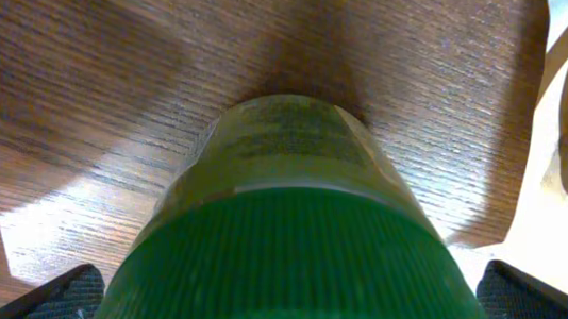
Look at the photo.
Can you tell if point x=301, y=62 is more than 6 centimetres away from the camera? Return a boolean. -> True
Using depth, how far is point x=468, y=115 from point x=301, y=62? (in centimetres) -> Straight line: 5.8 centimetres.
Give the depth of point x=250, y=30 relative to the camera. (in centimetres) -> It's about 10.1 centimetres away.
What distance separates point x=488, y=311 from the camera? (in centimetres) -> 8.4 centimetres.
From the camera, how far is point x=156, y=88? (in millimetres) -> Around 108 millimetres.
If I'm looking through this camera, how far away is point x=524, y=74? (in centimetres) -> I'd estimate 10.5 centimetres.
